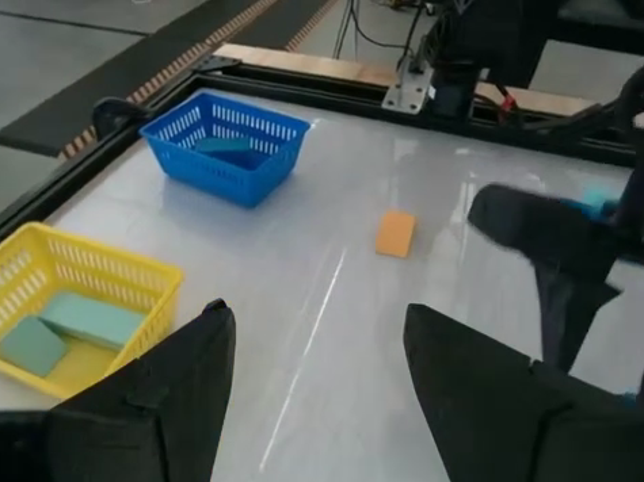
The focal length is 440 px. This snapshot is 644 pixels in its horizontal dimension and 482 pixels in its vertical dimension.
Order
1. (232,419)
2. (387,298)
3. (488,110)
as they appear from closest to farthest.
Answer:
(232,419) < (387,298) < (488,110)

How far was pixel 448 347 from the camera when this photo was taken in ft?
0.28

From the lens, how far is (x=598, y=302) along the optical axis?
0.23 meters

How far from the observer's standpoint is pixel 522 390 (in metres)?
0.07

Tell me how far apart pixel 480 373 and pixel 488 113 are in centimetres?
60.2

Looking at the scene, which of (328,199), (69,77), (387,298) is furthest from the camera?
(69,77)

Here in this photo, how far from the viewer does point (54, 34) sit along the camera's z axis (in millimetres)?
3040

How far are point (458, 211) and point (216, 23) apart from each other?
3320 millimetres

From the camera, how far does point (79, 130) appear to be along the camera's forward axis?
2140 mm

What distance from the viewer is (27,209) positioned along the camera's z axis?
1.373 ft

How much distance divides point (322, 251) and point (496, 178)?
9.36 inches

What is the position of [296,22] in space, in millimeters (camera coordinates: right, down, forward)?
(-197, -1633, 3269)

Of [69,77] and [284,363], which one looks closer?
[284,363]

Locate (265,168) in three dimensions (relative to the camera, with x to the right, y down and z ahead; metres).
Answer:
(-0.057, -0.072, 0.435)

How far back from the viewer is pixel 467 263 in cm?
42.0

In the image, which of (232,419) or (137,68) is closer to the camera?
(232,419)

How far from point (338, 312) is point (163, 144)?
252 mm

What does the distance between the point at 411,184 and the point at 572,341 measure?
290 millimetres

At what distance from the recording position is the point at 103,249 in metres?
0.33

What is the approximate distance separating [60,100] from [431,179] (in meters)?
2.54

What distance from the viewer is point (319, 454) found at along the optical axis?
0.28 m

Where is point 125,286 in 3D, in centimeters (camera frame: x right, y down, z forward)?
(-15.7, 3.6, 33.7)

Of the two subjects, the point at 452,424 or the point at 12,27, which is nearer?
the point at 452,424
